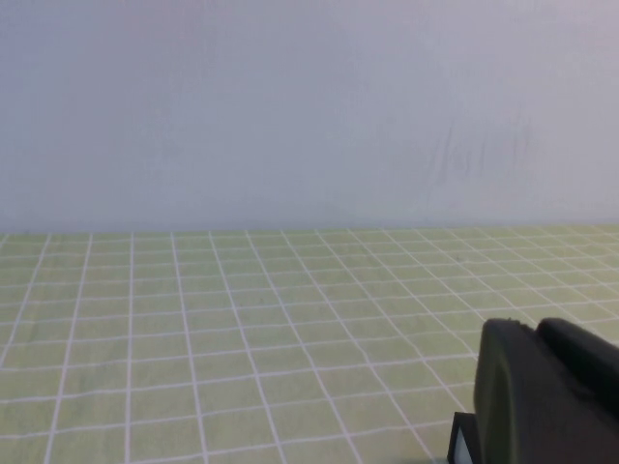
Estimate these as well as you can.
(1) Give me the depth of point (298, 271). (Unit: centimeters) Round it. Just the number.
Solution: 65
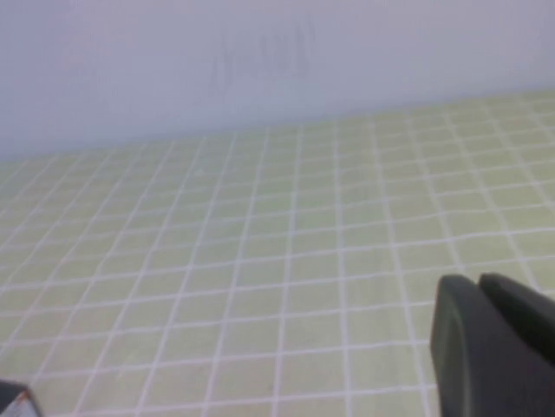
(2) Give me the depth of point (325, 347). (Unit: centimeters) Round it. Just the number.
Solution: 39
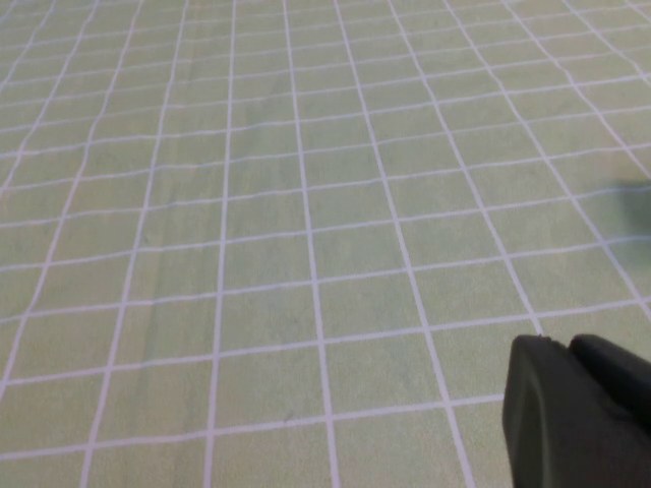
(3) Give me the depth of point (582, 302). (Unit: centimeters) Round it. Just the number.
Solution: 27
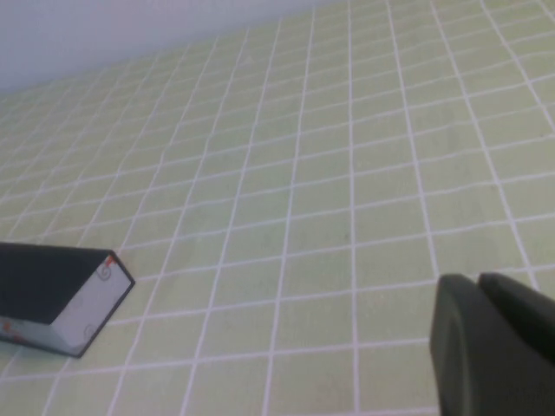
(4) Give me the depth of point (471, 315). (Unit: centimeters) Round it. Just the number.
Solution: 9
